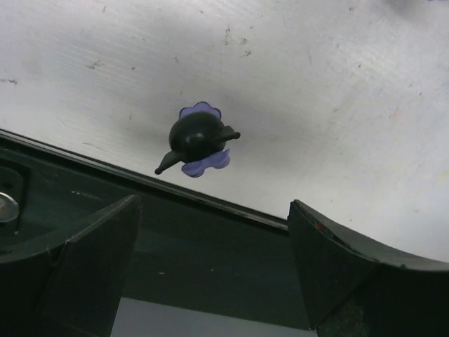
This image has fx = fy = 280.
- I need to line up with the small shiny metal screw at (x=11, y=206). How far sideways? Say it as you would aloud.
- Left: sixteen centimetres
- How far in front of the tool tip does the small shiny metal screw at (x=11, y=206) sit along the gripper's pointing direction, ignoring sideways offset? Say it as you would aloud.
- Three centimetres
